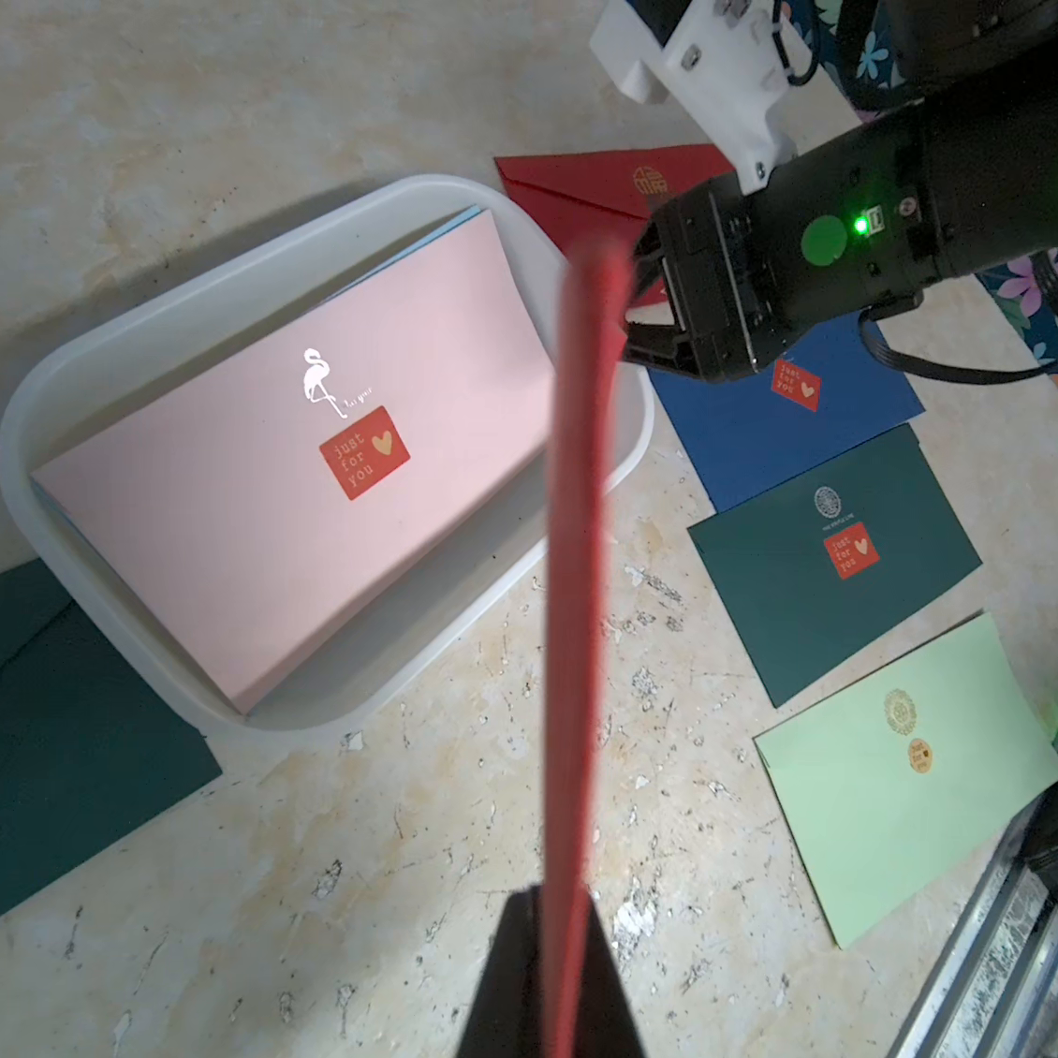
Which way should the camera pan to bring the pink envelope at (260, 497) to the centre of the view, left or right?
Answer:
Left.
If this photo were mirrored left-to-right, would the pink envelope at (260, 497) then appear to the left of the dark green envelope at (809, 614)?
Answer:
No.
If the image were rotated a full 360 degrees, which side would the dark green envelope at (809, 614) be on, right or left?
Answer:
Right.
